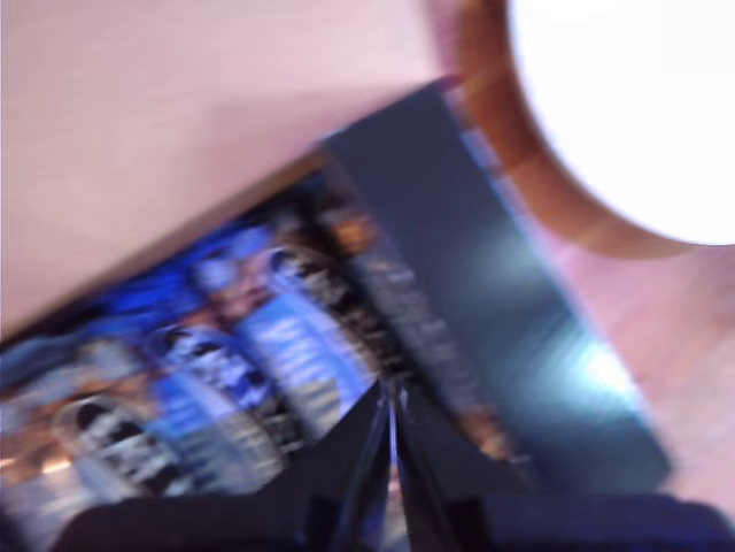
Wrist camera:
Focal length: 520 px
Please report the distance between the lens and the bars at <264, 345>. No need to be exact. 16 centimetres
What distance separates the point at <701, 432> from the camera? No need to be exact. 26 centimetres
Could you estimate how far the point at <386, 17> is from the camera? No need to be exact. 13 centimetres
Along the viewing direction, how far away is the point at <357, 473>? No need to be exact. 9 centimetres
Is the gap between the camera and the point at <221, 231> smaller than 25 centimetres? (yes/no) Yes
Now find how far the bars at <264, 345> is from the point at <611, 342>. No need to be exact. 18 centimetres
